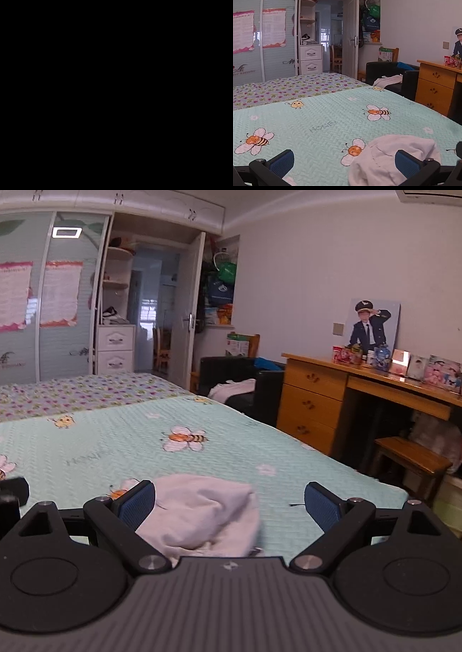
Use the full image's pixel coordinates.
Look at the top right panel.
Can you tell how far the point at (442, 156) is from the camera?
Depth: 42.1 centimeters.
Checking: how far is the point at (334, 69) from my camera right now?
The camera is 384.3 centimeters from the point at (334, 69).
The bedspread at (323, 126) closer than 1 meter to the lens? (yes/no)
Yes
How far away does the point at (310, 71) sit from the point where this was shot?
Somewhere near 253.2 centimeters.
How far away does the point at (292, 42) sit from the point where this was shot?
Looks like 231.7 centimeters.
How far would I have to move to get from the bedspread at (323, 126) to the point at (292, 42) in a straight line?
It's about 209.2 centimeters.
